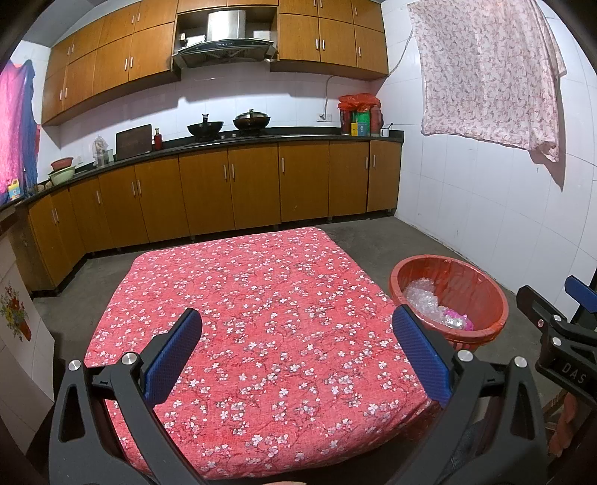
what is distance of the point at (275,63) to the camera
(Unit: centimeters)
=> Roughly 157.9 centimeters
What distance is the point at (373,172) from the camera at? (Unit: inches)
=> Roughly 74.7 inches
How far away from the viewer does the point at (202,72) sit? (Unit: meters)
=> Roughly 1.605 meters
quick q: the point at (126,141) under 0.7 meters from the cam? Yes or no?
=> No
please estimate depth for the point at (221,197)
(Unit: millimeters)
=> Roughly 1661 millimeters
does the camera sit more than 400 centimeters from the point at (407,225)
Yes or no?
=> No
